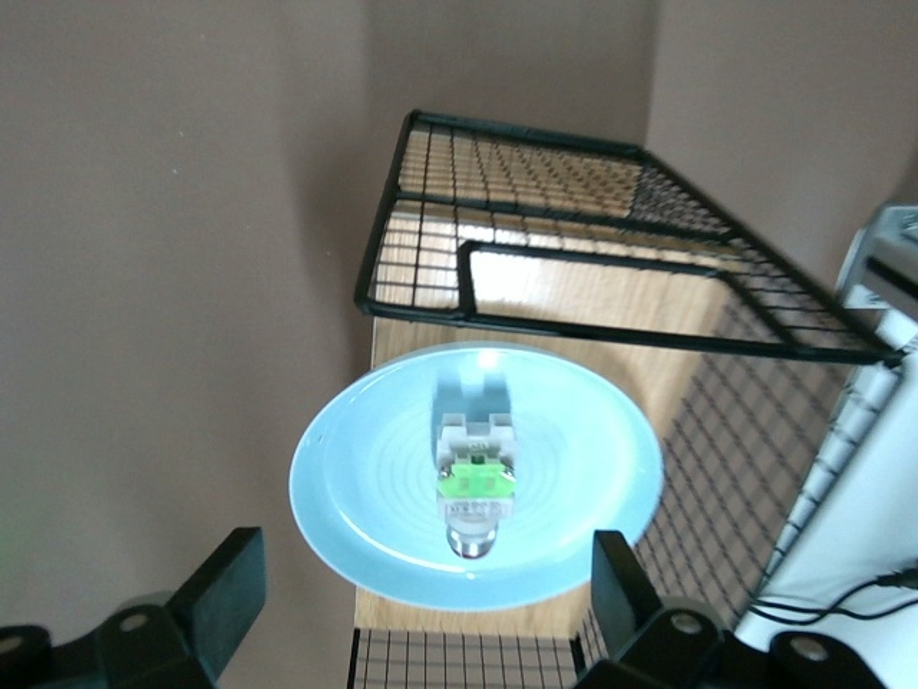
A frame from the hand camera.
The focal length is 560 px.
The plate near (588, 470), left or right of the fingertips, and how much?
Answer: Seen from the wrist camera, the plate is offset from the fingertips by 7.6 centimeters right.
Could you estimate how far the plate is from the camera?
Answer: The distance from the camera to the plate is 29.1 centimeters.
